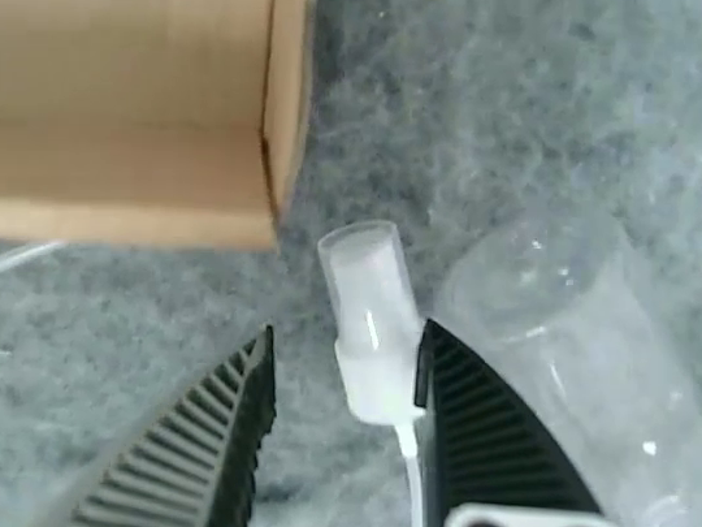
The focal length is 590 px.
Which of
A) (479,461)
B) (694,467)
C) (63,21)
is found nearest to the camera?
(479,461)

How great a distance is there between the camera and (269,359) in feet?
0.40

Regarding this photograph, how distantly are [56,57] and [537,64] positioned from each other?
9.7 cm

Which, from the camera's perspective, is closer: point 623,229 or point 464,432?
point 464,432

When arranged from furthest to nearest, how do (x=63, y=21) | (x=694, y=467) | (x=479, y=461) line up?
(x=694, y=467) > (x=63, y=21) > (x=479, y=461)

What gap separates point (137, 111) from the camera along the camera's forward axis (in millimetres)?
121

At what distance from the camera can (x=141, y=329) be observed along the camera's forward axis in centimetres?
13.8

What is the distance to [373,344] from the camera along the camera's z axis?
0.12 m

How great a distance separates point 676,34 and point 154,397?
0.468 ft

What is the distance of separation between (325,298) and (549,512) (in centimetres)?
7.3

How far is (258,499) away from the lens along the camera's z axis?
15.6 cm

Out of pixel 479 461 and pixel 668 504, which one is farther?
pixel 668 504

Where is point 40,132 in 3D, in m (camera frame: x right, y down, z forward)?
(-0.061, -0.026, 0.115)

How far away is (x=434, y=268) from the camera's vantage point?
0.456 ft

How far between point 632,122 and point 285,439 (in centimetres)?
11.1

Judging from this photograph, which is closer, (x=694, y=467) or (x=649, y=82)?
(x=649, y=82)

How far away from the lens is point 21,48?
0.12 meters

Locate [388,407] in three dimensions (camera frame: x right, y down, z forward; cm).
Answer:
(0.8, 3.2, 12.8)

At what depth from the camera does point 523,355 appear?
0.15 meters

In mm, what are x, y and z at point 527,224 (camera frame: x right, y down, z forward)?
(41, -9, 137)

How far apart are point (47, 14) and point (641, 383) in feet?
0.53

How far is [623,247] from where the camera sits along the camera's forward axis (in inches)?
5.57

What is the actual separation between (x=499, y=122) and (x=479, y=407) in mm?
62
